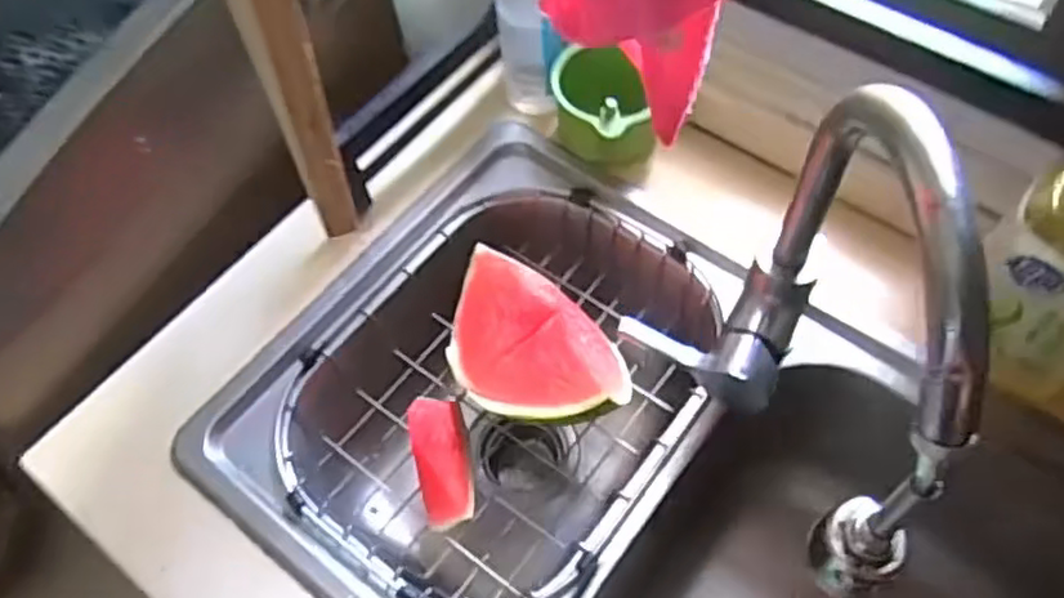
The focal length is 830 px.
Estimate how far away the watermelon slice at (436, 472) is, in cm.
65.6
